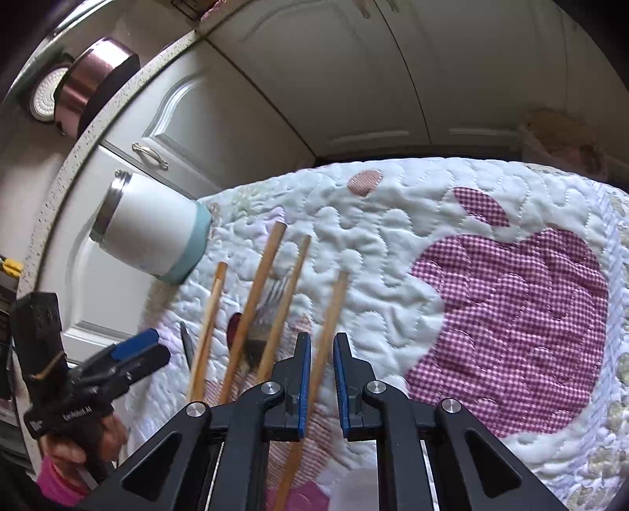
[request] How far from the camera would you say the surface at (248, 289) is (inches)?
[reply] 7.3 in
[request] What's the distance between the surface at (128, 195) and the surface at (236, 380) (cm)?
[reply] 19.7 cm
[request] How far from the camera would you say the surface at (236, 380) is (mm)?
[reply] 158 mm
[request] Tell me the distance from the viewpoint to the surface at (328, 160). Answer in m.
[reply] 0.899 m
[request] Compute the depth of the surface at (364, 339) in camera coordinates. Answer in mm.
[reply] 129 mm
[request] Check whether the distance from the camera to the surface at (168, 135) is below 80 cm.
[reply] yes
